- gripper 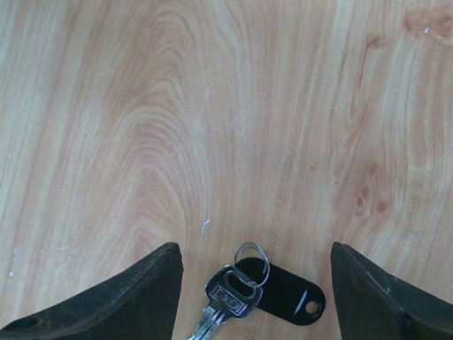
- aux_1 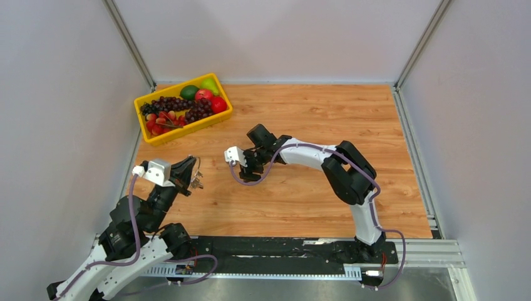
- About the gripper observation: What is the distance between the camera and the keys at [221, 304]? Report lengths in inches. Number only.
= 7.0
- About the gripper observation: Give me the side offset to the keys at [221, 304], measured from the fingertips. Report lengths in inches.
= left 0.4
